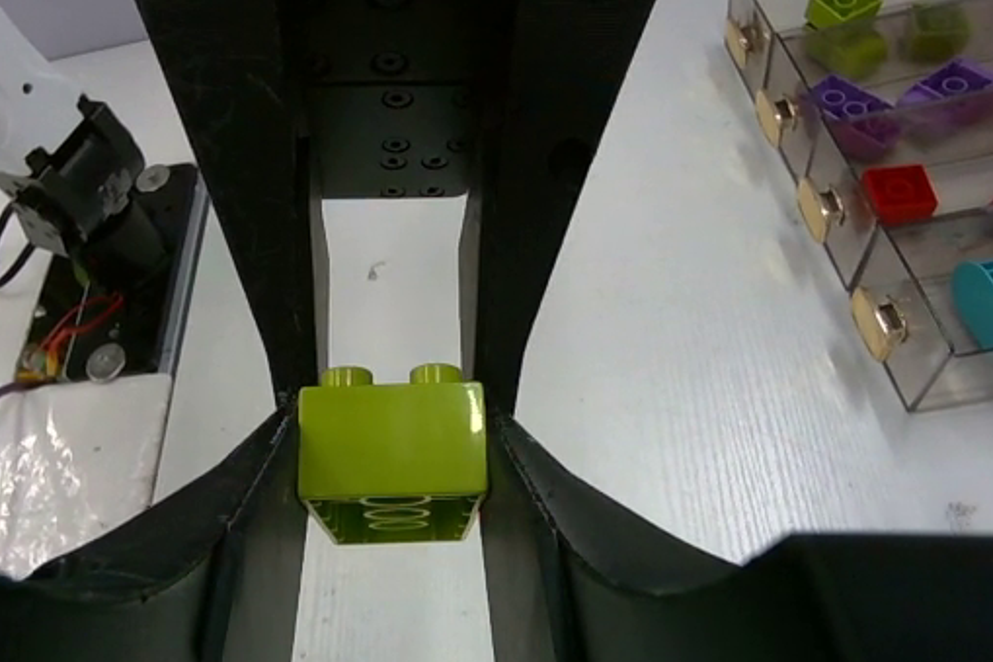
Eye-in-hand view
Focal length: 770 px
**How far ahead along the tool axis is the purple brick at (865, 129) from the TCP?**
292 millimeters ahead.

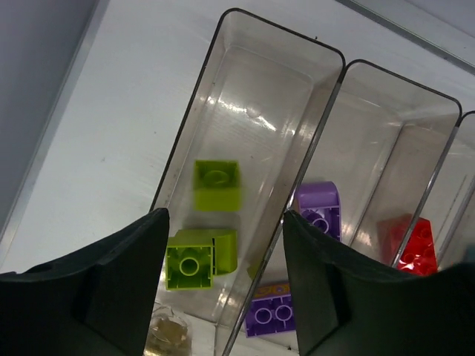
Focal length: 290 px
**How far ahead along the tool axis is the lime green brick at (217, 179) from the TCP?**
63 millimeters ahead.

